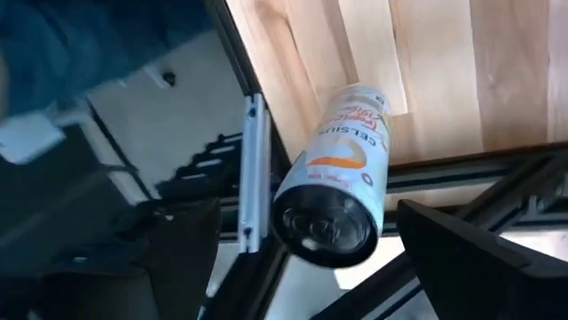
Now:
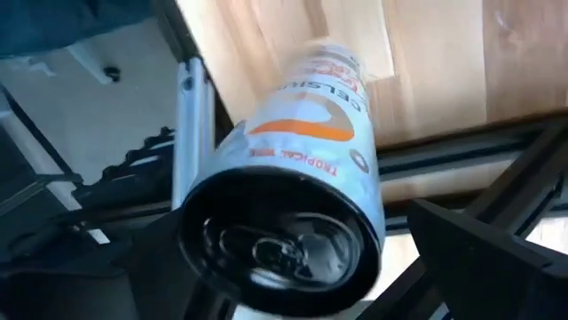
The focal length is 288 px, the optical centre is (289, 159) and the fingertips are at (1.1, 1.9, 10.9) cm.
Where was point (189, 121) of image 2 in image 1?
[253, 140]
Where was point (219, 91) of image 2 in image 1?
[274, 117]
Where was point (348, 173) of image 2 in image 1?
[359, 188]
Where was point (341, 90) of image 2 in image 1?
[363, 131]
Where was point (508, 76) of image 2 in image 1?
[499, 117]
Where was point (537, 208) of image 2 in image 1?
[499, 221]
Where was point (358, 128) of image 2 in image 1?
[371, 158]
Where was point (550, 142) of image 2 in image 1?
[525, 171]
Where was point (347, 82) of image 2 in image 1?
[369, 123]
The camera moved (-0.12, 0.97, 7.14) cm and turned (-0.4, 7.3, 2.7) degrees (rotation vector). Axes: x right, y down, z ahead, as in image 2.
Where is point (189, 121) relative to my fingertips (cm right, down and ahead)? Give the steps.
Same point in image 1: (253, 140)
Lens distortion: small
Without the rotation = (253, 140) rotated by (0.4, -7.3, -2.7) degrees = (214, 140)
Parallax in x = 214 - 189 = 25 px
Pixels from centre = 214 - 289 = -75 px
Depth = (focal length · move right - pixels from centre · move ahead) / parallax = (288 · (-0.12) - (-75) · 7.14) / 25 = (-34.56 - (-535.5)) / 25 = 500.94 / 25 = 20.0 cm
Right of the camera = (x - centre x) · depth / focal length = (189 - 289) · 20.0 / 288 = -6.9 cm
Down from the camera = (y - centre y) · depth / focal length = (121 - 159) · 20.0 / 288 = -2.6 cm
Offset = (right, down, depth) - fingertips = (-6.9, -2.6, 20.0) - (1.1, 1.9, 10.9) = (-8.0, -4.5, 9.1) cm
Between the fingers? no
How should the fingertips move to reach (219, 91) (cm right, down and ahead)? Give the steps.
Same point in image 1: (274, 117)
Lens distortion: small
Without the rotation = (274, 117) rotated by (0.4, -7.3, -2.7) degrees = (235, 116)
Parallax in y = 116 - 91 = 25 px
Pixels from centre = 116 - 159 = -43 px
Depth = (focal length · move down - pixels from centre · move ahead) / parallax = (288 · 0.97 - (-43) · 7.14) / 25 = (279.36 - (-307.02)) / 25 = 586.38 / 25 = 23.5 cm
Right of the camera = (x - centre x) · depth / focal length = (219 - 289) · 23.5 / 288 = -5.7 cm
Down from the camera = (y - centre y) · depth / focal length = (91 - 159) · 23.5 / 288 = -5.5 cm
Offset = (right, down, depth) - fingertips = (-5.7, -5.5, 23.5) - (1.1, 1.9, 10.9) = (-6.8, -7.4, 12.6) cm
Between the fingers? no
